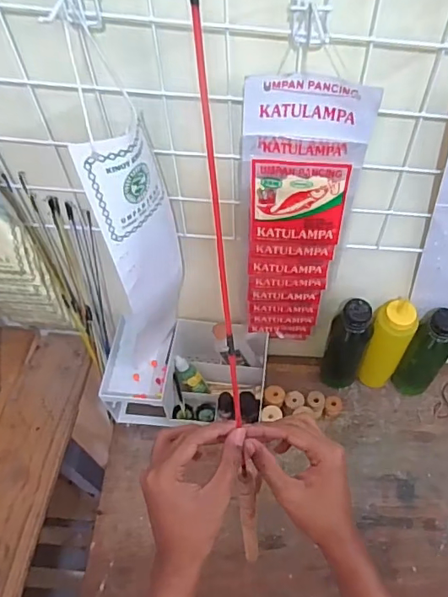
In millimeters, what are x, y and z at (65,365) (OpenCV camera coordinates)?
(-225, 106, 747)

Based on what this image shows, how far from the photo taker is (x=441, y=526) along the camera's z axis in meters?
0.643

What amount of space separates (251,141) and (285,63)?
70 mm

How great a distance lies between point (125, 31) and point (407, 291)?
0.452 metres

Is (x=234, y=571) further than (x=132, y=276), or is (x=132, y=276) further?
(x=234, y=571)

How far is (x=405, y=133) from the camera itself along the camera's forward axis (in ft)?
1.599

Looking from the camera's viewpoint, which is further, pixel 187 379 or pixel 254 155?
pixel 187 379

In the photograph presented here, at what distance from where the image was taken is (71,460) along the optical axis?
31.13 inches

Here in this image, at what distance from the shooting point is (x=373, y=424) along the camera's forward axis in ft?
2.468

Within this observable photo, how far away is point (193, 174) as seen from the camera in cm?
55.0

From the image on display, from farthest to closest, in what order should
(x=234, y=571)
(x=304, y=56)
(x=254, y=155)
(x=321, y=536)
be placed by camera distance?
(x=234, y=571)
(x=254, y=155)
(x=304, y=56)
(x=321, y=536)

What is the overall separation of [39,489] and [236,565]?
0.913ft

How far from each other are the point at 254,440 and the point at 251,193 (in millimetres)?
257

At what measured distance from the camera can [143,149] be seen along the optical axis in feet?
1.529

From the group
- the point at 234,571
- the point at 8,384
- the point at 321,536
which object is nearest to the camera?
the point at 321,536

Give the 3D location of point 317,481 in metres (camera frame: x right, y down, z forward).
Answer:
(0.082, 0.160, 0.396)

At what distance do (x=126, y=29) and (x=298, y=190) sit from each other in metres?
0.198

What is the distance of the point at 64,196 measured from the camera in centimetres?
60.0

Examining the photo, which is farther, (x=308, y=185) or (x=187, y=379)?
(x=187, y=379)

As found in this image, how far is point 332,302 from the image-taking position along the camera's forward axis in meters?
0.696

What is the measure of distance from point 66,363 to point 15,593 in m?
0.312

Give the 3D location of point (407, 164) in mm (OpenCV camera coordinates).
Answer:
(190, -132, 501)

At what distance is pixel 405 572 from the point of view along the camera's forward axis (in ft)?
2.019
